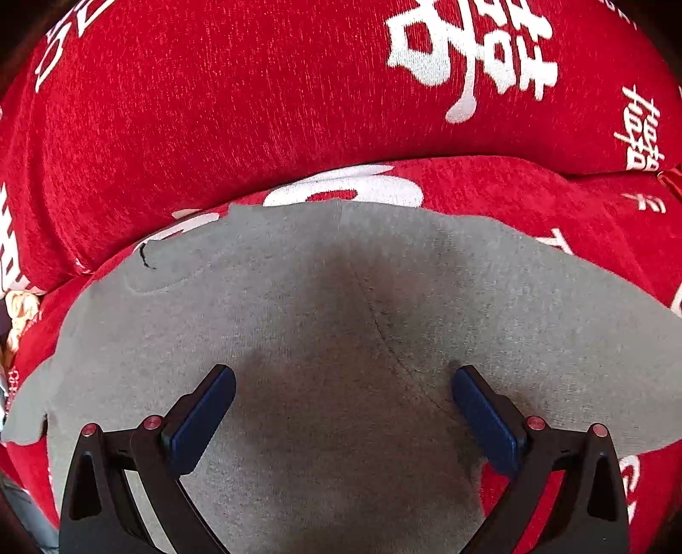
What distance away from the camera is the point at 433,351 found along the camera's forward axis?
11.4cm

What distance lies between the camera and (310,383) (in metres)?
0.119

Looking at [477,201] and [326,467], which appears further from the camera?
[477,201]

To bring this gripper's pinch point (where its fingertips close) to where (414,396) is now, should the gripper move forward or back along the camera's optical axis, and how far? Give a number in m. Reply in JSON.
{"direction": "back", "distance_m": 0.026}

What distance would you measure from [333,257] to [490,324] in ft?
0.321

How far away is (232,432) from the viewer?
111 mm

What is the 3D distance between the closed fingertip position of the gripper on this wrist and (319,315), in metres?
0.026

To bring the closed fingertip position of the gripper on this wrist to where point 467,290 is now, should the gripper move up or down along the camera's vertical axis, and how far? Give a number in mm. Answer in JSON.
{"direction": "up", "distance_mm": 35}

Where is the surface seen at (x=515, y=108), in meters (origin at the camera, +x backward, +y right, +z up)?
(-0.160, 0.159, 0.169)

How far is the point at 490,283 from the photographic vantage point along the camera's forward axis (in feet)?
0.412

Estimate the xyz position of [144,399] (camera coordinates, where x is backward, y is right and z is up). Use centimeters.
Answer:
(-12.9, -13.5, -7.4)

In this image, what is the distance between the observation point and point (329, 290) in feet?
0.481

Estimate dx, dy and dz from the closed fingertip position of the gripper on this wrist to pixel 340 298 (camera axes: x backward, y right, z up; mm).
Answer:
(-12, -1, 31)

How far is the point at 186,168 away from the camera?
7.59 inches

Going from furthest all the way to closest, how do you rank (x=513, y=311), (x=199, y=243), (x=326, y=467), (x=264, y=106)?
(x=199, y=243)
(x=264, y=106)
(x=513, y=311)
(x=326, y=467)

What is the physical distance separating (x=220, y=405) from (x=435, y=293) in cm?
11.4

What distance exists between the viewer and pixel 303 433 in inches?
4.16

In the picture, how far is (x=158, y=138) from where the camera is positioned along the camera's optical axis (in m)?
0.158

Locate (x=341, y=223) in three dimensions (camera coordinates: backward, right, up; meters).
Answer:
(-0.178, -0.002, 0.046)

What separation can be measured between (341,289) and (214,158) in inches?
6.65

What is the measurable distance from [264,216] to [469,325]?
17.0 cm

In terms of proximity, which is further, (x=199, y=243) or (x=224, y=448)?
(x=199, y=243)

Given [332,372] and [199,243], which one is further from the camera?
[199,243]

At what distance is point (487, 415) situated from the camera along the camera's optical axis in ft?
0.241

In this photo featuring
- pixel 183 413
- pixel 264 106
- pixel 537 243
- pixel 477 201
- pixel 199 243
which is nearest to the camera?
pixel 183 413

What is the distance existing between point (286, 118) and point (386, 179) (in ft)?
0.331

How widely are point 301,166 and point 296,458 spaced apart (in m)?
0.227
